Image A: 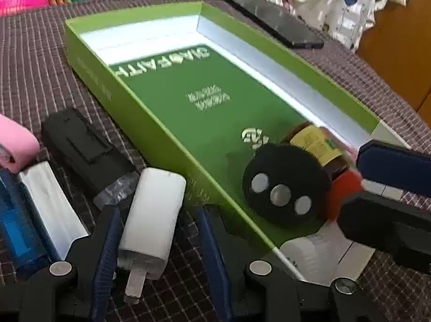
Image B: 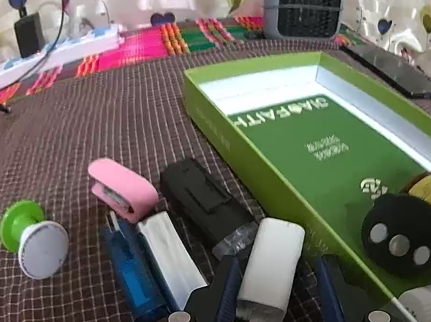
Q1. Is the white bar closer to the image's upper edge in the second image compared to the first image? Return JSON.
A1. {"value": "no"}

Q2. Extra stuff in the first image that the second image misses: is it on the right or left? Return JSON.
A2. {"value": "right"}

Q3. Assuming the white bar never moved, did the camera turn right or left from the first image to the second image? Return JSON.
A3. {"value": "left"}

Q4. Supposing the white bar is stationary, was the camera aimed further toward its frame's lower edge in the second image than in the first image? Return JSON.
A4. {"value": "no"}

